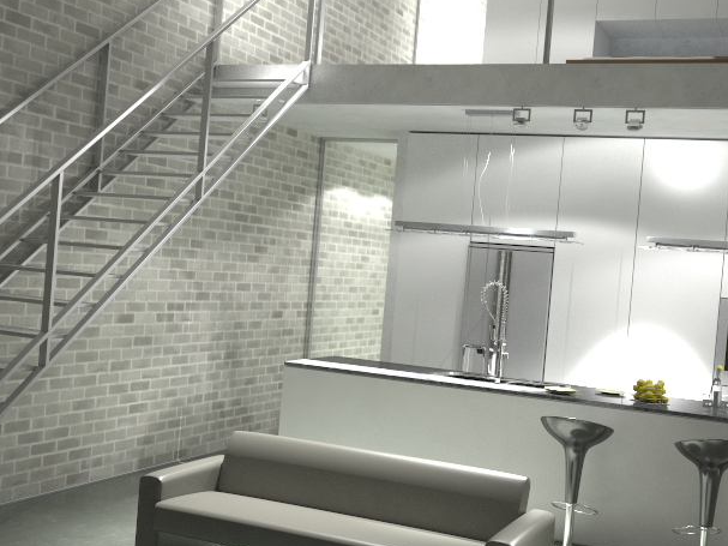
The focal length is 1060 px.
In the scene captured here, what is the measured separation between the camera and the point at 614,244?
8942 millimetres

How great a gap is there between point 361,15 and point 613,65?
14.8ft

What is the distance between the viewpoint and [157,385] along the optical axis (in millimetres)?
8436

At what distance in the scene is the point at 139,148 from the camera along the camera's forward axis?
7.97 meters

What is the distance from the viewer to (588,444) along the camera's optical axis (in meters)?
6.59

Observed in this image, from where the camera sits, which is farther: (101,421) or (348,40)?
(348,40)

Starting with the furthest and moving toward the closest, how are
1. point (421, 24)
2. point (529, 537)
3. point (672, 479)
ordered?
point (421, 24) → point (672, 479) → point (529, 537)

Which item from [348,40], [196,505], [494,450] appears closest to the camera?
[196,505]

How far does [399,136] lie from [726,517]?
4.53 metres

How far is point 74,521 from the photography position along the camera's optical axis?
6654 millimetres

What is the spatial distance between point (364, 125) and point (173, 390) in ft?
9.58

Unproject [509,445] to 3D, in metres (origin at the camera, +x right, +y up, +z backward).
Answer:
(1.00, -1.19, -7.31)

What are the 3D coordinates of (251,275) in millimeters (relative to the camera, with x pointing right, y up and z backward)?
(-1029, -22, -9679)

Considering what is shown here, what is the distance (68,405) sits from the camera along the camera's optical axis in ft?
24.4

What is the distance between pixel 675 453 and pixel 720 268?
7.46ft

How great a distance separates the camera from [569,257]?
358 inches

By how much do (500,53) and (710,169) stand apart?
11.7 feet

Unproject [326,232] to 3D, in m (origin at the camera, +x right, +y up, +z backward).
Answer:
(-0.38, 0.41, -10.72)

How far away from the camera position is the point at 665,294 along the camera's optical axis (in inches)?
345

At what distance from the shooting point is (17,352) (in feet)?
22.7

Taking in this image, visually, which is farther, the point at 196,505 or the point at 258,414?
the point at 258,414

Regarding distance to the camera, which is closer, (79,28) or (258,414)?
(79,28)

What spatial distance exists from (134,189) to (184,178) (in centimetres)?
86
